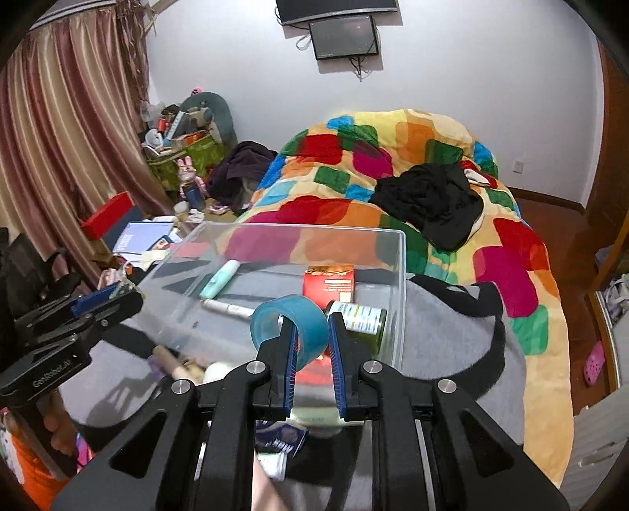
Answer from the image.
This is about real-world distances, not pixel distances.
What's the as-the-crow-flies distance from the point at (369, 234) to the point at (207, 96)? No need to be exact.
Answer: 191 centimeters.
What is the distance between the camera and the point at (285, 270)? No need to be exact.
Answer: 32 centimeters.
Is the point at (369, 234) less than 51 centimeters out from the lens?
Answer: Yep.
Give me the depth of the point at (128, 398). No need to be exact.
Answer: 18 centimeters.
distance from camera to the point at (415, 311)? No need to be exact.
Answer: 23 centimeters.
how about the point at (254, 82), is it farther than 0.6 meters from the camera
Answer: Yep.
